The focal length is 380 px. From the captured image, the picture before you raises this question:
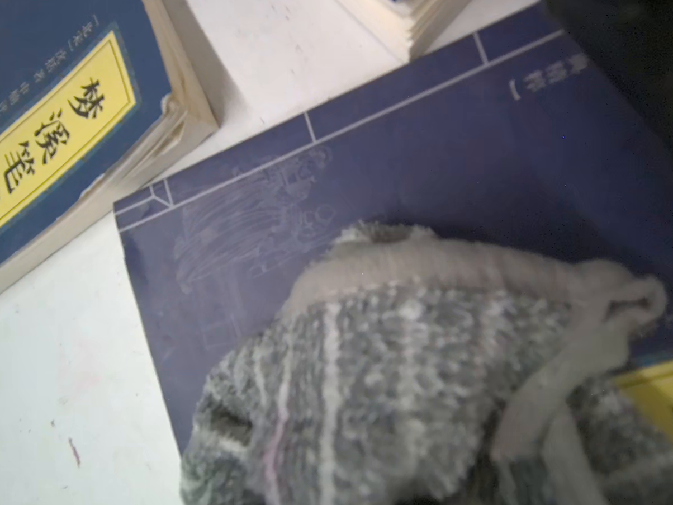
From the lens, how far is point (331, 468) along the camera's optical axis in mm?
68

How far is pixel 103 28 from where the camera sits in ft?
0.431

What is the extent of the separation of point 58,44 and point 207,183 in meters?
0.081

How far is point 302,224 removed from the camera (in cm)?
11.6

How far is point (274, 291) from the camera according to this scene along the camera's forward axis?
0.117m

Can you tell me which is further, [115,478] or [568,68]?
[115,478]

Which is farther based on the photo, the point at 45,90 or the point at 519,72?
the point at 45,90

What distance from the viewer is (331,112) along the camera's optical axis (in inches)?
4.52

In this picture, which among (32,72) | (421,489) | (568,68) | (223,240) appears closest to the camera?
(421,489)

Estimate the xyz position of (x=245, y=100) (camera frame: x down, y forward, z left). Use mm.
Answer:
(-49, 127, 31)

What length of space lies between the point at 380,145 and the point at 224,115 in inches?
2.24

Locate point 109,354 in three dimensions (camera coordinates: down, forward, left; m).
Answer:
(0.035, 0.138, 0.083)

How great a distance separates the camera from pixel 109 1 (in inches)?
5.16

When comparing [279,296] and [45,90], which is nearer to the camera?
[279,296]

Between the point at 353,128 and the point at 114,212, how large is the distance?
0.294ft

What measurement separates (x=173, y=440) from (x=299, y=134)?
0.105 m

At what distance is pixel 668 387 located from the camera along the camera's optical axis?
9.4 centimetres

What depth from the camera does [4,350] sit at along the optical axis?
153 mm

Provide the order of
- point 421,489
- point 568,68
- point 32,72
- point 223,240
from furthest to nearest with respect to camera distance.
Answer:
point 32,72 > point 223,240 > point 568,68 > point 421,489

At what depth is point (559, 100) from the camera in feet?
0.327

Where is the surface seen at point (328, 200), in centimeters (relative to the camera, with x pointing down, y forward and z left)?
(-1.5, 11.4, 0.2)

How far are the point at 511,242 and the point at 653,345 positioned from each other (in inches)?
1.59

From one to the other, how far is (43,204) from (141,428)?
0.083m
